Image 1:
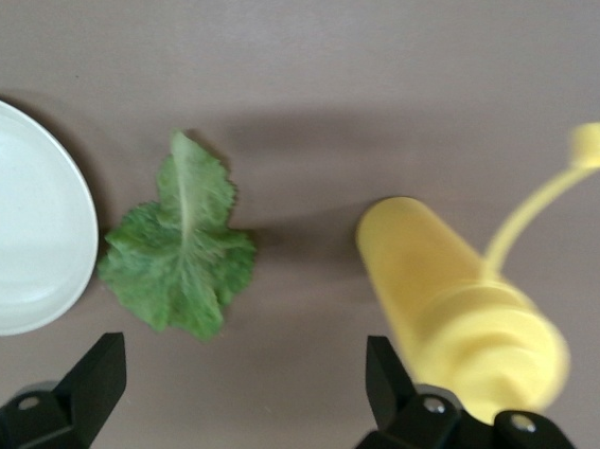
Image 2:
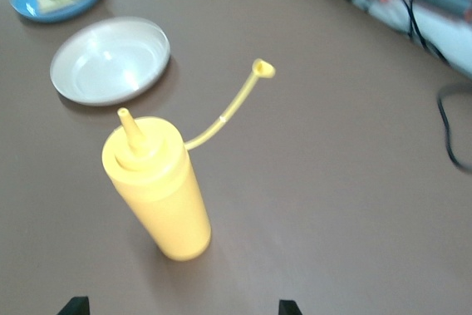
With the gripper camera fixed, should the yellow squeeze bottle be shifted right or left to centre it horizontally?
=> right
